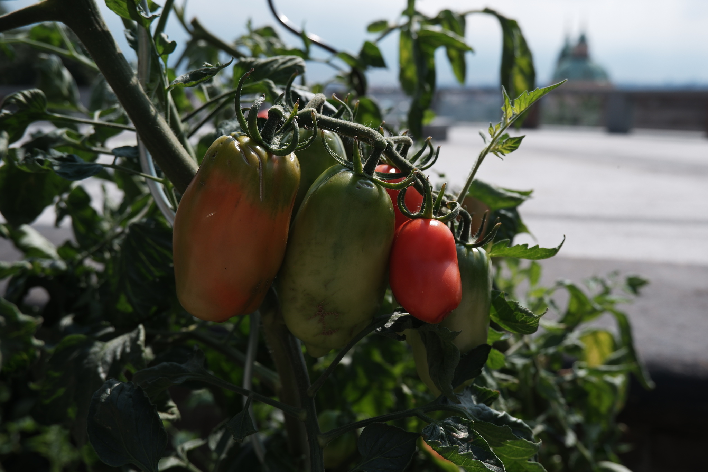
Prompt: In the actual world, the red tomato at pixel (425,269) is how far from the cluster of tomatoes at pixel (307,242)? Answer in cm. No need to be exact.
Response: 6

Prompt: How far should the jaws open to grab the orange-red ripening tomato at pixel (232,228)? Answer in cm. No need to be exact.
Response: 5

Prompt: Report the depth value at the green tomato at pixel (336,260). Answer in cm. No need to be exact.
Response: 36

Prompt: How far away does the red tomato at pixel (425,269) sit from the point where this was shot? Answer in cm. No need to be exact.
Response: 36

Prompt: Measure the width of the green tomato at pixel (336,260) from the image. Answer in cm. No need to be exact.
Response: 5

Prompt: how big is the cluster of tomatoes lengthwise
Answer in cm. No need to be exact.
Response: 16

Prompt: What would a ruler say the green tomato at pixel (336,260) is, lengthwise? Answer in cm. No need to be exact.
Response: 9

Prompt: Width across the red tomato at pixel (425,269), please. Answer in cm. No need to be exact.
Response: 3

